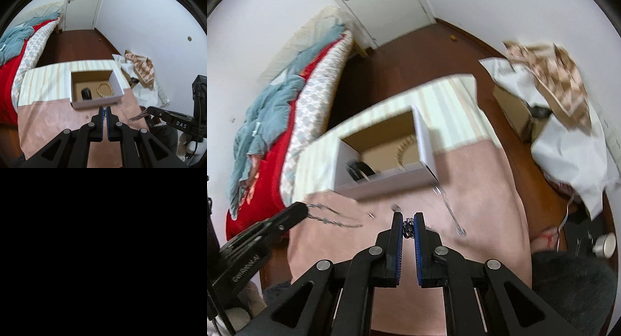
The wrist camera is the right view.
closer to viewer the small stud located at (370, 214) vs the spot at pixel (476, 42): the small stud located at (370, 214)
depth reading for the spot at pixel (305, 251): 338 mm
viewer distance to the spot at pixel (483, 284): 61 mm
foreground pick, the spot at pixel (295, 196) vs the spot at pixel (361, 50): the spot at pixel (295, 196)
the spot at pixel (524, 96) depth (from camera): 537 mm
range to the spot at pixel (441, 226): 255 mm
